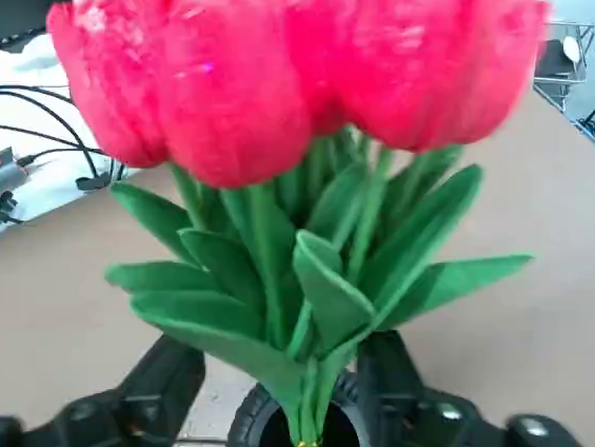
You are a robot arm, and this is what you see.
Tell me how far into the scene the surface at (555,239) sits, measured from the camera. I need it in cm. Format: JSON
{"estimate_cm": 46.1}
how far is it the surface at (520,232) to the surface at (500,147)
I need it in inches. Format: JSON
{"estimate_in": 5.1}
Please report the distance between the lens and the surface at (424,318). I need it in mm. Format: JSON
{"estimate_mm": 435}
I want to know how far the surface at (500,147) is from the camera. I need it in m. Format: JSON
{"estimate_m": 0.533}
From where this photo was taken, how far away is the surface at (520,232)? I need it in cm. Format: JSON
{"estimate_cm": 47.0}
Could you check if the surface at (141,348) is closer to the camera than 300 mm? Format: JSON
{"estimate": false}
